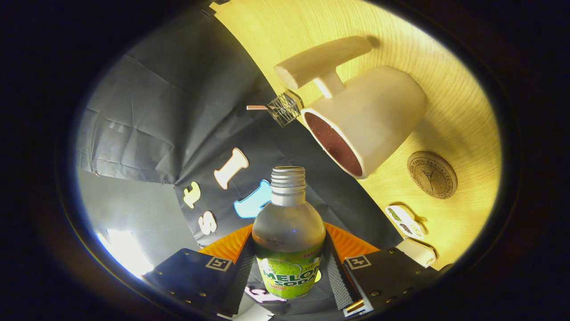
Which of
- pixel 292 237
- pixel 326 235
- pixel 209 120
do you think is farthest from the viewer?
pixel 209 120

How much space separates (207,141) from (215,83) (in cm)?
45.8

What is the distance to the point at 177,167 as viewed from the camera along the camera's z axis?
94.4cm

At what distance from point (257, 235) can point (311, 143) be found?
59.2 cm

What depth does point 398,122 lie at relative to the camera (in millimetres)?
68

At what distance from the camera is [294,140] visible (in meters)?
0.688

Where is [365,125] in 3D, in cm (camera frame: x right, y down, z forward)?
(4.1, -2.5, 6.8)

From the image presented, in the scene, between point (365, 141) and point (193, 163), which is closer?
point (365, 141)

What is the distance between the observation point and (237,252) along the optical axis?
0.084 meters

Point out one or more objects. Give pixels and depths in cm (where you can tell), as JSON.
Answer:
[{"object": "bottle", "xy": [288, 232], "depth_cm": 9.6}, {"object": "coaster", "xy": [432, 174]}, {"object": "wooden table", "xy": [463, 102]}, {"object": "cup", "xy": [365, 120], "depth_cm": 6.8}]

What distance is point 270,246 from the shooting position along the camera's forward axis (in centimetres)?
9.5

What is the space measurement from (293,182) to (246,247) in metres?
0.073

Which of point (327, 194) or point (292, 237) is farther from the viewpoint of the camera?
point (327, 194)

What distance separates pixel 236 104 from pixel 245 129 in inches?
7.22

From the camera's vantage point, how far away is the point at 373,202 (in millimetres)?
502

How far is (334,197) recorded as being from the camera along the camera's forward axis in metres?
0.566

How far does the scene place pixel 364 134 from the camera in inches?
2.67

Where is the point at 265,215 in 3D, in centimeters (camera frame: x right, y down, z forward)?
(-1.8, 4.4, 10.8)
